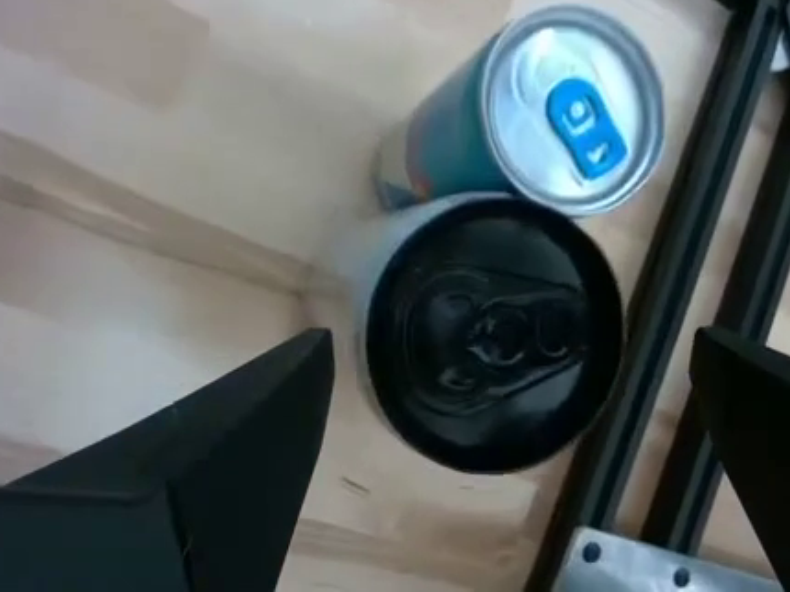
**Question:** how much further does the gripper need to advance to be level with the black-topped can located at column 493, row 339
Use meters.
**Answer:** around 0.008m

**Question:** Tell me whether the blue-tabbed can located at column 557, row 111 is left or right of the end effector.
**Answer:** right

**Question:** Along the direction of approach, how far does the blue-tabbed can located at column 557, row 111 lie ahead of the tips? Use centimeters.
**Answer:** around 5.1cm

